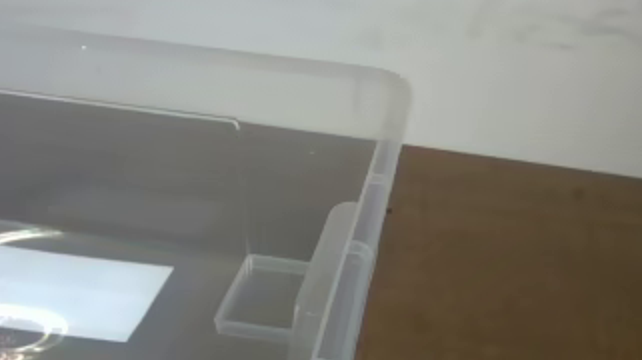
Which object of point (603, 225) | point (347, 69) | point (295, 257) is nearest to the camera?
point (347, 69)

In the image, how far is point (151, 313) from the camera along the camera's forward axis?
381 mm

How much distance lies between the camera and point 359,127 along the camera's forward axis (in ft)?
1.240

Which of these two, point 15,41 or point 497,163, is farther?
point 497,163

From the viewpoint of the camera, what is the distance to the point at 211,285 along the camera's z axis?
0.407 m

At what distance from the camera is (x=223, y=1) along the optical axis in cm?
62.1

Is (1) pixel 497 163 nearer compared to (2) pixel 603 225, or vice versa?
(2) pixel 603 225

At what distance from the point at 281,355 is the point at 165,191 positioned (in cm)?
13.6

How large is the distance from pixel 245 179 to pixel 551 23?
326mm

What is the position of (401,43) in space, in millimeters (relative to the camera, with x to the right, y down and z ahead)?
(76, -126, 602)

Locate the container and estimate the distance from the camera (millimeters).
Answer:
(341, 353), 160 millimeters

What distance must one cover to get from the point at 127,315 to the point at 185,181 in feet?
0.293

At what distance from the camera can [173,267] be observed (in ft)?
1.386

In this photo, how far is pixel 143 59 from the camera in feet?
1.287

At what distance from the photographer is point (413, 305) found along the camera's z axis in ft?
1.316

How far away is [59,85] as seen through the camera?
41.0 centimetres

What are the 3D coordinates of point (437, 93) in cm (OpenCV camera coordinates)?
(11.2, -8.2, 61.3)

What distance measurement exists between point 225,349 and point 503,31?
0.383m
